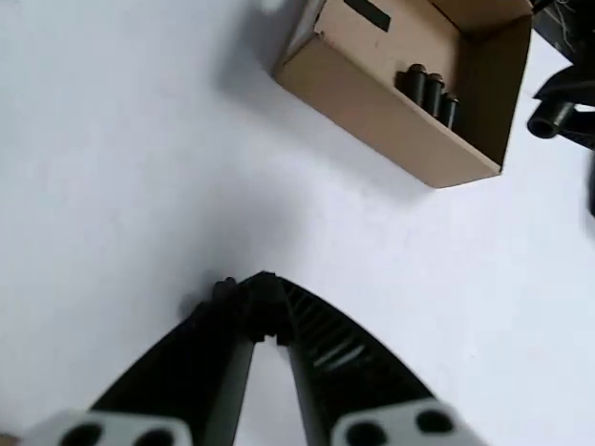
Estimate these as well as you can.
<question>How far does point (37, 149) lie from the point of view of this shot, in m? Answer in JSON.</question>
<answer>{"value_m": 0.241}</answer>
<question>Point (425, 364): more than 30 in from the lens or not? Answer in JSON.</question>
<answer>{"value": false}</answer>
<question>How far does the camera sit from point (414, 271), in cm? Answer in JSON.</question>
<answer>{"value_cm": 36.4}</answer>
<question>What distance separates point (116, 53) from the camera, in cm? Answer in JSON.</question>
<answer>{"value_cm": 27.3}</answer>
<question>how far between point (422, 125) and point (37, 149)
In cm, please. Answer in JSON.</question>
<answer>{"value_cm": 24.6}</answer>
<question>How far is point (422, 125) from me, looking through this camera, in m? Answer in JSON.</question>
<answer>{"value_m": 0.311}</answer>
